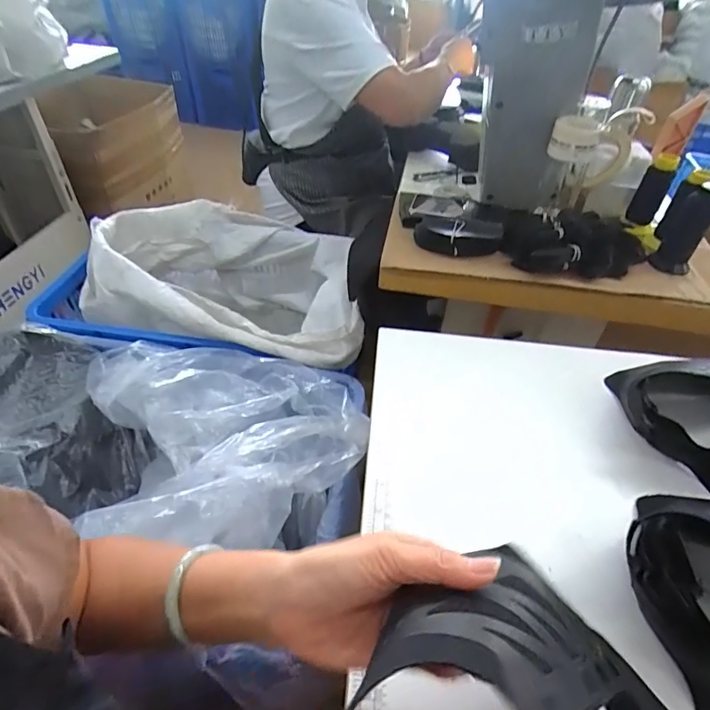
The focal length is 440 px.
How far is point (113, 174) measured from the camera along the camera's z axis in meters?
1.569

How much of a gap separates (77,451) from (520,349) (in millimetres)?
606

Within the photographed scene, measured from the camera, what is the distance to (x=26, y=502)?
26.2 cm

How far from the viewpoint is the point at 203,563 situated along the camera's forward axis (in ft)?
0.975

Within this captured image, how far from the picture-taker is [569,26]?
53.8cm

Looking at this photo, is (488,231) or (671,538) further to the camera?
(488,231)

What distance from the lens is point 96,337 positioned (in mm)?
779

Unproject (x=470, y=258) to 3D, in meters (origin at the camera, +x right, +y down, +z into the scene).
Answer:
(0.171, -0.142, 0.650)

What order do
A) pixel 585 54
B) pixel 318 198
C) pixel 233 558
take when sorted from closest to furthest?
pixel 233 558 → pixel 585 54 → pixel 318 198

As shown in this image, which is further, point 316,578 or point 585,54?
point 585,54

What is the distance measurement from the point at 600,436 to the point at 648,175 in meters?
0.482

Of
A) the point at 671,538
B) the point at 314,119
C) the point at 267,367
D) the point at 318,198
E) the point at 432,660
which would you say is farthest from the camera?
the point at 318,198

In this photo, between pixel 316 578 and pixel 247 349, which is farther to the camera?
pixel 247 349

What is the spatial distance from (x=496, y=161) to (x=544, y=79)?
132 millimetres

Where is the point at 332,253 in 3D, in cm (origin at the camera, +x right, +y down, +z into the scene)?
(-4.8, -22.3, 97.4)

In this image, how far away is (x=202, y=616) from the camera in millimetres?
273

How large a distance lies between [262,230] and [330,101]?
31.0 centimetres

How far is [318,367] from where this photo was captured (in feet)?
2.483

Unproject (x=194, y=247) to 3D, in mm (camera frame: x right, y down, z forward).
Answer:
(-349, -235, 986)

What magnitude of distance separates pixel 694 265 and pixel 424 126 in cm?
58.1

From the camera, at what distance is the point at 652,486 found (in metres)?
0.412

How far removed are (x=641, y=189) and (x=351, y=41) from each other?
573 millimetres

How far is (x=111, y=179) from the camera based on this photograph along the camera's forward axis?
1.593 metres
